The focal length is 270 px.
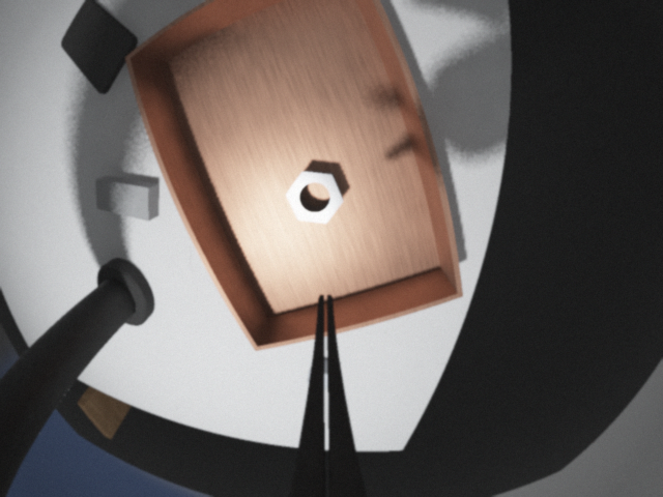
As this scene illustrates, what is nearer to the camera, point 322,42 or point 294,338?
point 322,42

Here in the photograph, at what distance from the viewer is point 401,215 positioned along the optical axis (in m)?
0.230

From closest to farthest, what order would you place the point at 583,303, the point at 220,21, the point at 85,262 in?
the point at 220,21
the point at 85,262
the point at 583,303

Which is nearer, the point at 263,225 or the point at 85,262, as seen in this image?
the point at 263,225

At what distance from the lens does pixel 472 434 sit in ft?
5.010

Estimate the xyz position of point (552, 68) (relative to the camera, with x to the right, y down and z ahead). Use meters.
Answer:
(0.878, -0.713, 0.661)

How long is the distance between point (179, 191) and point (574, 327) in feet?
6.240

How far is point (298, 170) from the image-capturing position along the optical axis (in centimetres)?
21.9

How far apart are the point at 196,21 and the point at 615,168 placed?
1.638m

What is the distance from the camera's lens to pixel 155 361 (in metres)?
0.330

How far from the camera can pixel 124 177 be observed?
8.89 inches

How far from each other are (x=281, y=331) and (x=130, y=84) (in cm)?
29.6

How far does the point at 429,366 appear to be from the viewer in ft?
0.994

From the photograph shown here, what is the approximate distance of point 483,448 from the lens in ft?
5.431

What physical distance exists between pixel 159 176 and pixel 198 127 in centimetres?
6.6

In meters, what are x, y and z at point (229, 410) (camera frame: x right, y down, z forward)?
(-0.162, 0.258, 0.361)

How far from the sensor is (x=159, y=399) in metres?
0.374

